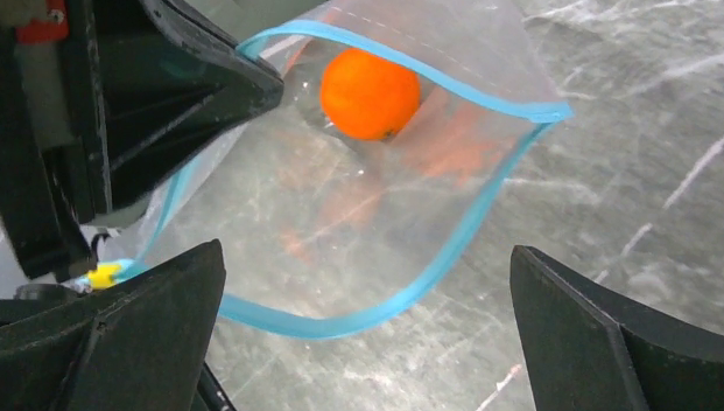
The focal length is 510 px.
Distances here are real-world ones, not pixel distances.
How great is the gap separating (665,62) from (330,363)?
33.1 cm

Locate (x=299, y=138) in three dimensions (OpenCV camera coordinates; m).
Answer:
(-0.057, -0.061, 0.462)

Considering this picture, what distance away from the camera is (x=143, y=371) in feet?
0.339

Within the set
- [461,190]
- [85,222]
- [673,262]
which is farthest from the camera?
[461,190]

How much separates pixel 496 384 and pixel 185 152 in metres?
0.263

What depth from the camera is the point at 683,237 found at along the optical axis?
313 mm

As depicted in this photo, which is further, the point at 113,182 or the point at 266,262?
the point at 266,262

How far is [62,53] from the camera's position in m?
0.099

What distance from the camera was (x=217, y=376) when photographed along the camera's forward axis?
0.436 m

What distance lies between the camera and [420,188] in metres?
0.399

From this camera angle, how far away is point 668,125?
1.091 feet

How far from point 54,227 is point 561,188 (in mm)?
314

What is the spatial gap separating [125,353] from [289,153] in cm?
37.5

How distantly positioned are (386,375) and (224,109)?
0.260 meters

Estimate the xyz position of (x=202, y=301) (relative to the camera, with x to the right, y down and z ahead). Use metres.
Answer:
(-0.042, 0.025, 0.135)

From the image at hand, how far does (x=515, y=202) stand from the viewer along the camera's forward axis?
0.364 metres

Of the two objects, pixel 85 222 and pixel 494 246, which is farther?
pixel 494 246

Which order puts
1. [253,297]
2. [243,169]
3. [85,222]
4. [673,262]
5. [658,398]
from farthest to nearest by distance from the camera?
[243,169] > [253,297] > [673,262] > [85,222] > [658,398]

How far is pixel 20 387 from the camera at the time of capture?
69mm

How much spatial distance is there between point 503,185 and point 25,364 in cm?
33.9

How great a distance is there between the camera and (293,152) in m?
0.461

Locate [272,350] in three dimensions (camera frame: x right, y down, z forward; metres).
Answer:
(-0.073, 0.118, 0.419)

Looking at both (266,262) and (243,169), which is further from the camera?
(243,169)
